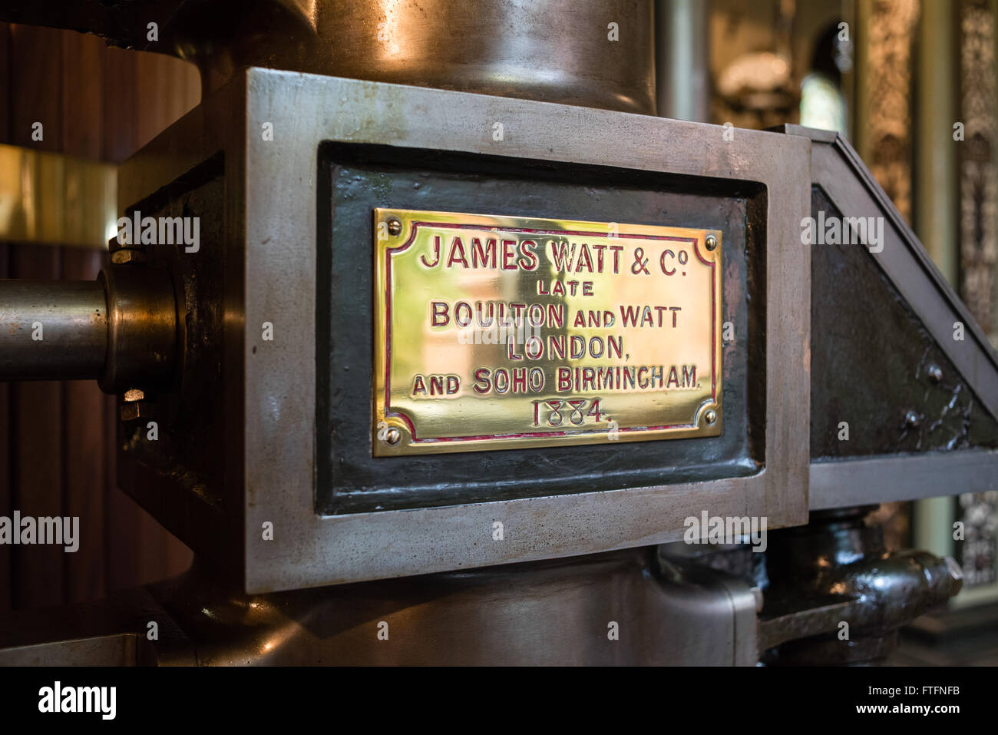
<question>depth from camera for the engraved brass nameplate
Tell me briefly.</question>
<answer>920 millimetres from the camera.</answer>
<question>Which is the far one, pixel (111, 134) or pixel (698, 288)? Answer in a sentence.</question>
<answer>The more distant is pixel (111, 134).</answer>
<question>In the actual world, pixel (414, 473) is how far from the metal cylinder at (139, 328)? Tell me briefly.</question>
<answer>Best guess: 216 millimetres.</answer>
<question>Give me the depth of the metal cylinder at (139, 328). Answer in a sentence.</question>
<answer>Its depth is about 911 millimetres.</answer>
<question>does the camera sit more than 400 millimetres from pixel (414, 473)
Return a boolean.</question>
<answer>True</answer>
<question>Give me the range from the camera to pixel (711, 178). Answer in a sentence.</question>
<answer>Pixel (711, 178) sits about 974 millimetres away.</answer>
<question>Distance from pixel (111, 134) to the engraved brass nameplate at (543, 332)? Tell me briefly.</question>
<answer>About 591 millimetres.</answer>
